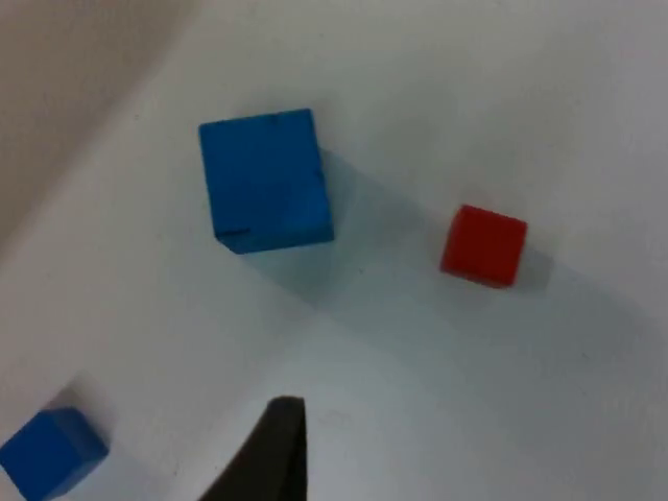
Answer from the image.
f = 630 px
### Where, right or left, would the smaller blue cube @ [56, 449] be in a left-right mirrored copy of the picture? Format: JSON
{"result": "right"}

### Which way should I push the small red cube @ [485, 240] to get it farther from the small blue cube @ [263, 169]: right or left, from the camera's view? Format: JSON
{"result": "right"}

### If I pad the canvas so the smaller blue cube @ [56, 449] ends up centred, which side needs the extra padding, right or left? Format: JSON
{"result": "left"}

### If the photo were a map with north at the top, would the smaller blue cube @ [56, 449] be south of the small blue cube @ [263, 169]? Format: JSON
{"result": "yes"}

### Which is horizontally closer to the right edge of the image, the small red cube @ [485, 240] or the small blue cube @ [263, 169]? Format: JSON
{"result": "the small red cube"}

